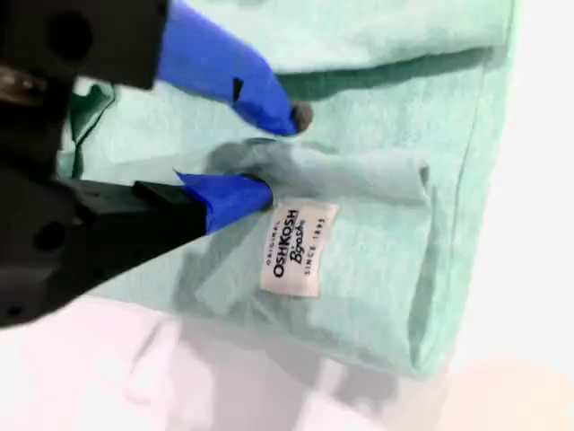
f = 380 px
The distance between the lens and the spot at pixel column 248, row 398 is 133 mm.
Measured from the camera, the spot at pixel column 239, row 409 is 134 mm away.
The depth of the spot at pixel column 235, row 389 is 137 mm.
From the look of it, the spot at pixel column 80, row 395 is 177 mm from the camera.
The spot at pixel column 514, row 312 and the spot at pixel column 74, row 408 sit about 187 mm from each other.
From the look of it, the spot at pixel column 108, row 409 is 166 mm from the camera.
The straight-line distance between the spot at pixel column 235, row 389 and the spot at pixel column 248, row 398 is 7 mm.
Measured from the camera, the farther of the spot at pixel column 74, row 408 and the spot at pixel column 514, row 312 is the spot at pixel column 74, row 408.
